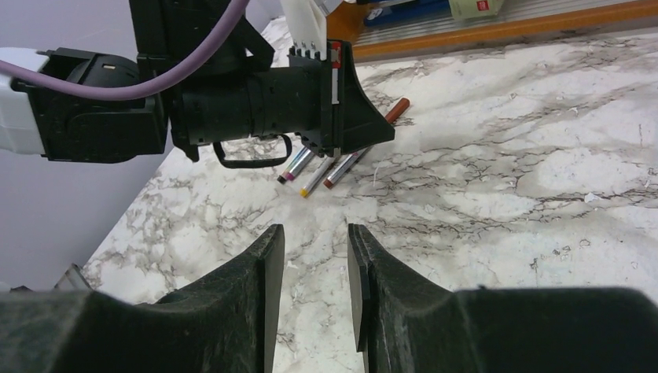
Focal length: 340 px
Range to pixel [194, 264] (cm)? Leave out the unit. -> 46.3
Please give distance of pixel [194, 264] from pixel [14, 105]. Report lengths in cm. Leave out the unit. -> 29.5
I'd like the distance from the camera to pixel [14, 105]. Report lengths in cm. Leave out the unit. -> 21.2
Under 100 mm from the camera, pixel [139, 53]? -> No.
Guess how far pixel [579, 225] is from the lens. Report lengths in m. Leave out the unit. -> 0.242
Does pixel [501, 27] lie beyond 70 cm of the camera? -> No.
